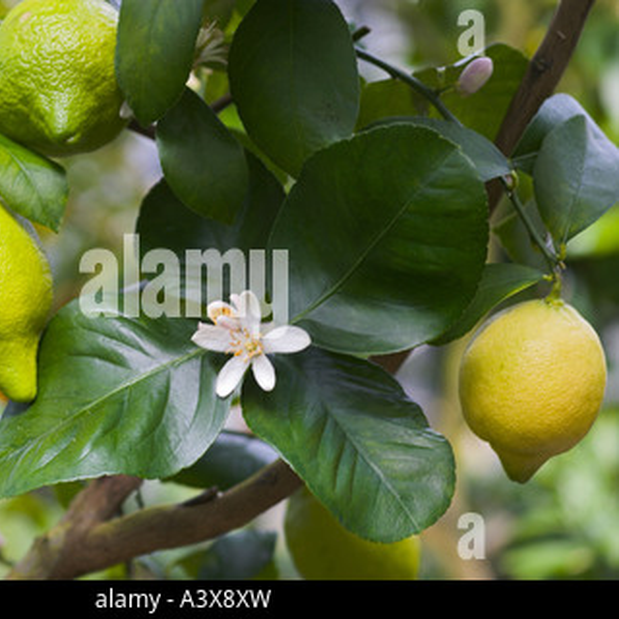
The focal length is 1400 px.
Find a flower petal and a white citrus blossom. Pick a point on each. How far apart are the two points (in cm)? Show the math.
Flower petal: pixel (285, 339), depth: about 54.7 cm
White citrus blossom: pixel (246, 341), depth: about 55.2 cm
Gap in the image plane: about 1.5 cm
Depth gap = 55.2 - 54.7 = 0.5 cm
Total distance = sqrt(gap in the image plane^2 + depth gap^2) = sqrt(1.5^2 + 0.5^2) = 1.6 cm
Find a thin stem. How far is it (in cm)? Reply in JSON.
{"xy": [411, 82], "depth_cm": 58.2}
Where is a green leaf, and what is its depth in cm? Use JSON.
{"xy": [105, 407], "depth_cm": 54.4}
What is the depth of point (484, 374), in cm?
56.9
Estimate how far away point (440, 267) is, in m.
0.524
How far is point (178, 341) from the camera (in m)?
0.577
